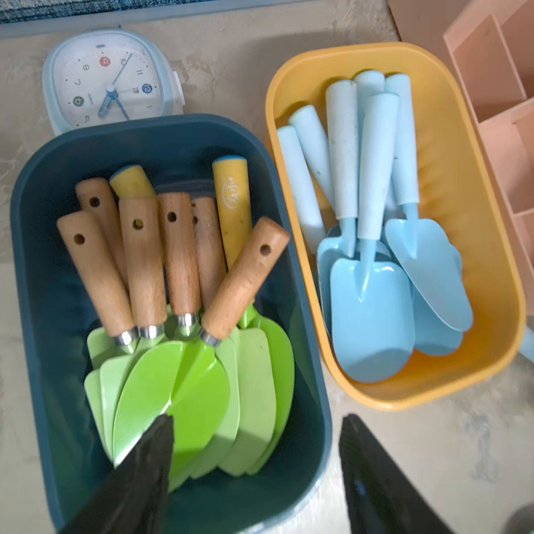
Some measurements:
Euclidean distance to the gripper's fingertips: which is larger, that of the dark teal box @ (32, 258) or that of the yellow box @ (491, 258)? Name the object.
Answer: yellow box
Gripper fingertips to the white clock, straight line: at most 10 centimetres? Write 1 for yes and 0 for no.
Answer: 0
